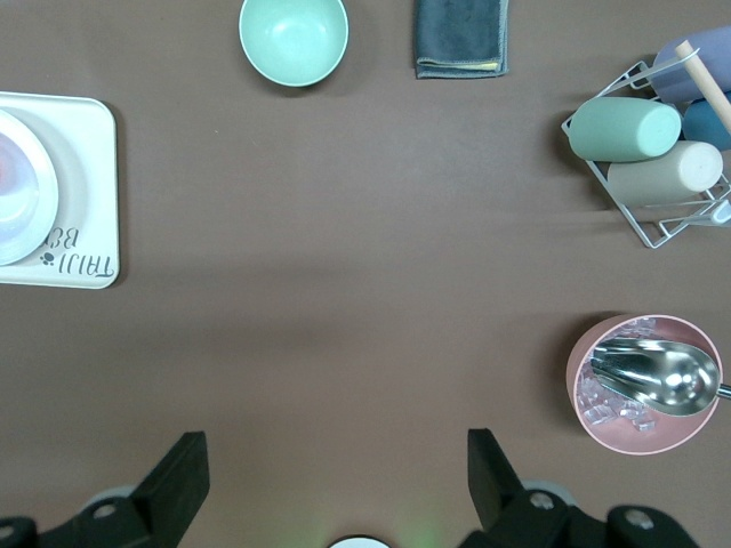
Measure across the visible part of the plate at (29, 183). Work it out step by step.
Physical span: about 17.4 cm
Edge pixels: (29, 129), (29, 254)
Apparent span = 254 - 129 = 125 px
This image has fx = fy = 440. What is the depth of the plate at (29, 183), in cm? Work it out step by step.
Distance from the camera = focal length * physical span / apparent span = 440 * 17.4 / 125 = 61.2 cm
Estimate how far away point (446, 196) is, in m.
0.626
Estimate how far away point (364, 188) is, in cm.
62.4
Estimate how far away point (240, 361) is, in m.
0.666
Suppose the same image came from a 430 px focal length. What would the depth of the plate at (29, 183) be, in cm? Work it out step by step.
Distance from the camera = focal length * physical span / apparent span = 430 * 17.4 / 125 = 59.9 cm
